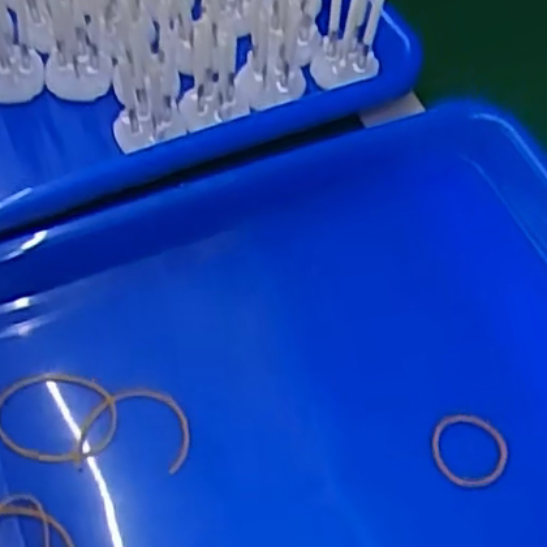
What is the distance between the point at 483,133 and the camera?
0.450 m

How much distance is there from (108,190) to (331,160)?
0.112 m

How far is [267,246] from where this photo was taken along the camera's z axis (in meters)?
0.426

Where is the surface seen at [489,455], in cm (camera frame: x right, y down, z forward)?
(9.3, 7.9, 38.6)

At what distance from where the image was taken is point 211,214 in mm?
416

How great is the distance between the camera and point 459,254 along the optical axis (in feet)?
1.445

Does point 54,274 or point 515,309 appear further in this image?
point 515,309

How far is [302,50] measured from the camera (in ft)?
1.566

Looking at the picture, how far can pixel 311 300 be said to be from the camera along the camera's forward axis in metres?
0.436

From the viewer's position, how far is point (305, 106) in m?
0.446

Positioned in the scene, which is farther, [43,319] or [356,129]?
[356,129]

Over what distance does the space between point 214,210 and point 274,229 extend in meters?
0.032

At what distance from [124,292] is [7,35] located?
149mm

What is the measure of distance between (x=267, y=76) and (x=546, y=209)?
15.9 cm

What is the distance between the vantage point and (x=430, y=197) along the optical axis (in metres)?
0.439

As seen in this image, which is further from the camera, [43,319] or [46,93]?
[46,93]

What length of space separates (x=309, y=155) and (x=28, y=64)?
0.508 feet

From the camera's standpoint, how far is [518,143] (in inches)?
17.77

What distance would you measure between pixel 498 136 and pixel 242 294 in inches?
6.13

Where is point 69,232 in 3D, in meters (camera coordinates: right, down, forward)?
(-0.095, -0.019, 0.394)

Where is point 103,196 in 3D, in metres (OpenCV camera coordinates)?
(-0.080, -0.037, 0.403)
